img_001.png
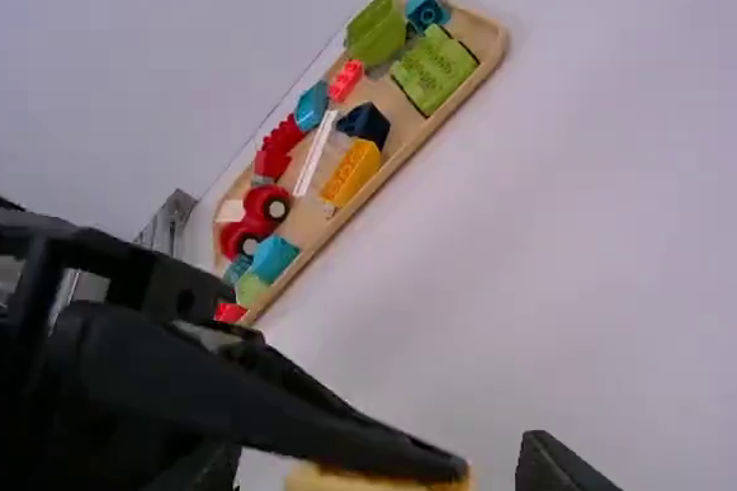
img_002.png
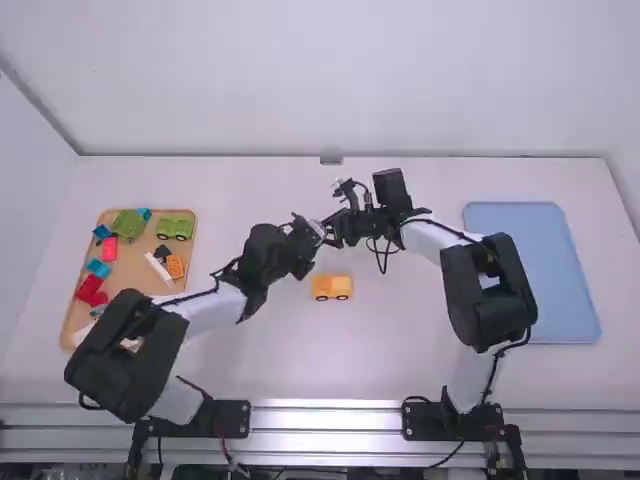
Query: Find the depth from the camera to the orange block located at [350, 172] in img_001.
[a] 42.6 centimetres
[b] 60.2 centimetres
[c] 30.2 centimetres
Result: a
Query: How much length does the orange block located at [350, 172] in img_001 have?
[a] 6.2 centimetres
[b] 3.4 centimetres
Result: a
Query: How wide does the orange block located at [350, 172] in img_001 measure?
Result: 2.7 centimetres
